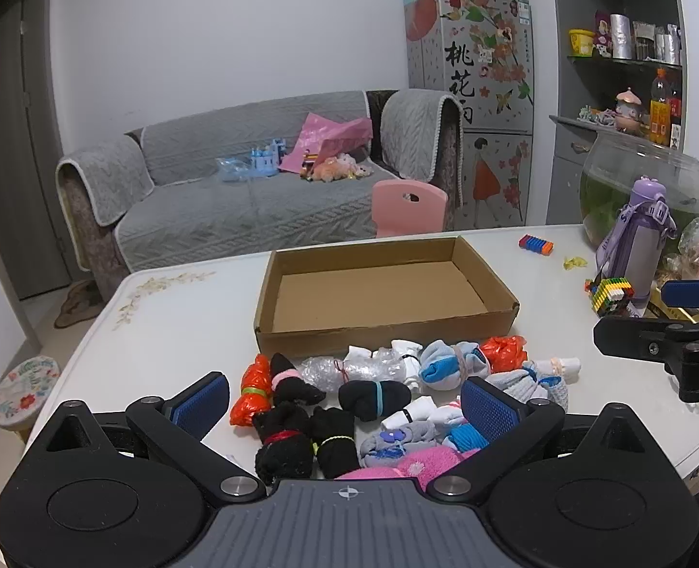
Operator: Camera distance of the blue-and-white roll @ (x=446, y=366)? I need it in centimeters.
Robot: 34 cm
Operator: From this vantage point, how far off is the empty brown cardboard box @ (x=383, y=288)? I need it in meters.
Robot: 0.55 m
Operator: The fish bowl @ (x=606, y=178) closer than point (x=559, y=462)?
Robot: No
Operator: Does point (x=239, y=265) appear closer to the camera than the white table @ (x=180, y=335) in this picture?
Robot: No
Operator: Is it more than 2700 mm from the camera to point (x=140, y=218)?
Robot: No
